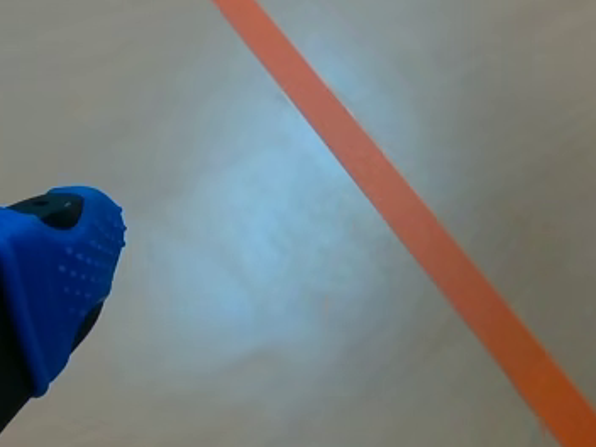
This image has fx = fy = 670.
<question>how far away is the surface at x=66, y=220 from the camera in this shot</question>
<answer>Looks like 9.8 centimetres.</answer>
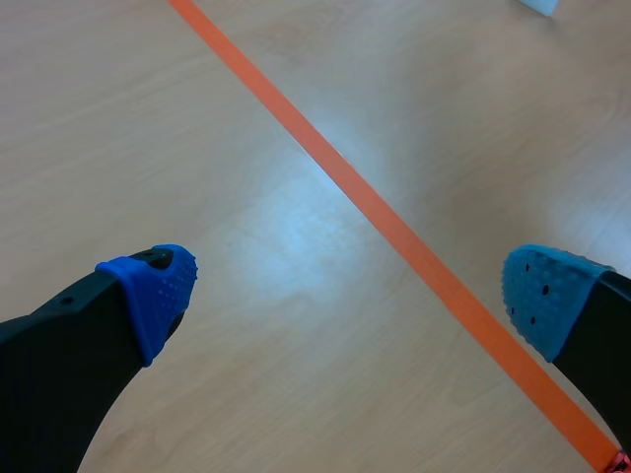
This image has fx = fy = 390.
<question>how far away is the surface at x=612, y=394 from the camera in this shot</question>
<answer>Looks like 8.0 centimetres.</answer>
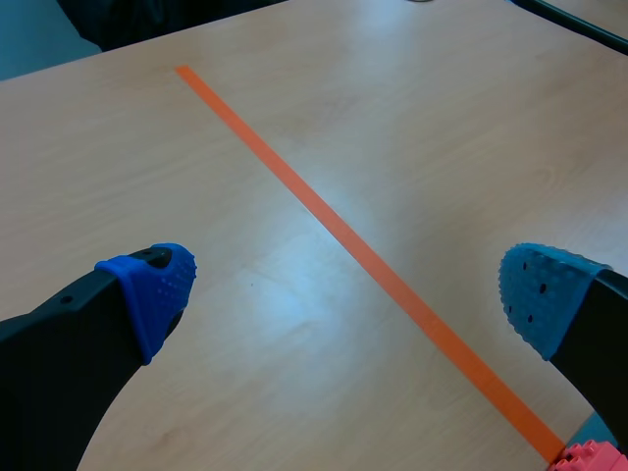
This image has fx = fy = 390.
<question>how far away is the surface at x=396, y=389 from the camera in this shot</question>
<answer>Looks like 28.5 centimetres.</answer>
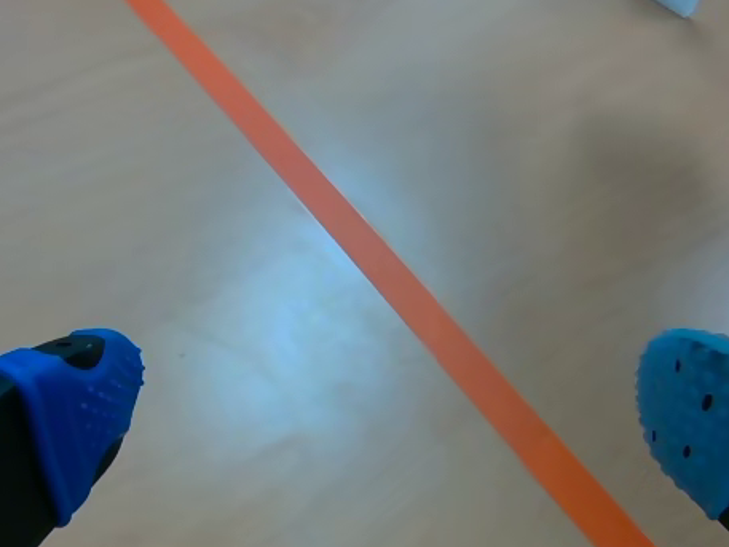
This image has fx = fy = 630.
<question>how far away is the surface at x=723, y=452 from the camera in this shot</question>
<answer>Looks like 9.1 centimetres.</answer>
